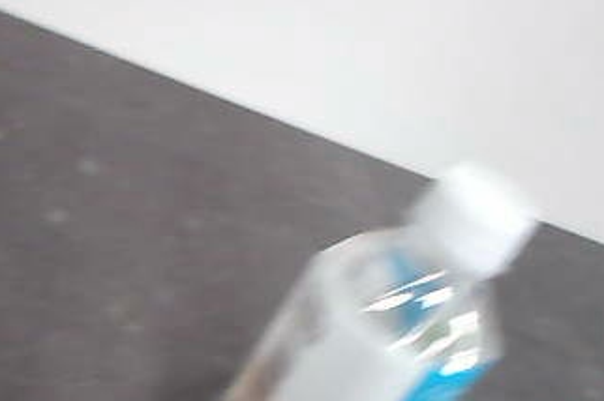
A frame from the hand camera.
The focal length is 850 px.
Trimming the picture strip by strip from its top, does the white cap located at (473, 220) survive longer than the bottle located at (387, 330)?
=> No.
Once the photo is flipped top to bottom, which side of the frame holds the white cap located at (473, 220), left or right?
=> Right.
